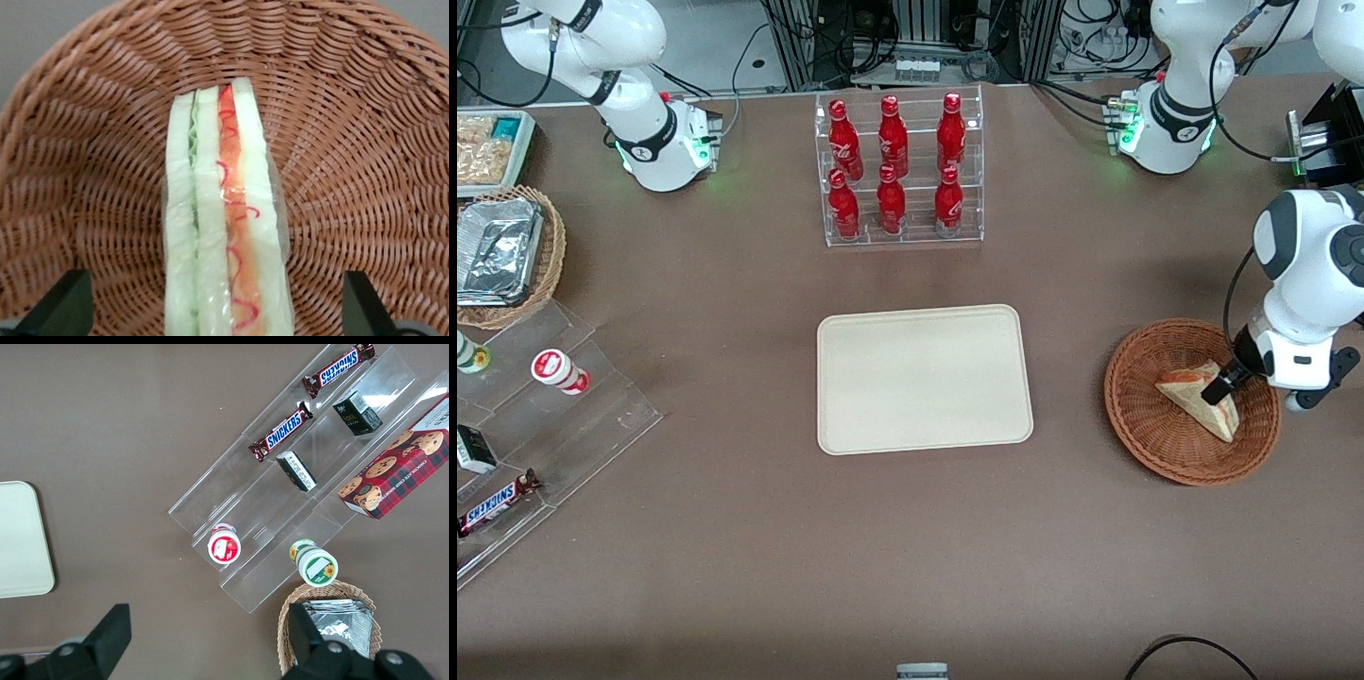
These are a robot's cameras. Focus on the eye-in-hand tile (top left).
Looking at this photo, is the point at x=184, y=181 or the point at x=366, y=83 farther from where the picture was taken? point at x=366, y=83
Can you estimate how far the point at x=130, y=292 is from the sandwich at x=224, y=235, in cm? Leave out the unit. 12.5
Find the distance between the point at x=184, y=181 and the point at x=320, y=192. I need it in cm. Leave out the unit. 10.7
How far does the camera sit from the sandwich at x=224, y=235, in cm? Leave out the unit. 18.0
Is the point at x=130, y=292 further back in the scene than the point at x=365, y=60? yep
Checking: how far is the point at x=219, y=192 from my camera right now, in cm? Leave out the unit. 19.0
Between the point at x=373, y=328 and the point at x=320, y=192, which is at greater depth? point at x=320, y=192
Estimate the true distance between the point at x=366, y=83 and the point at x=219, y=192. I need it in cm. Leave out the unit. 12.1
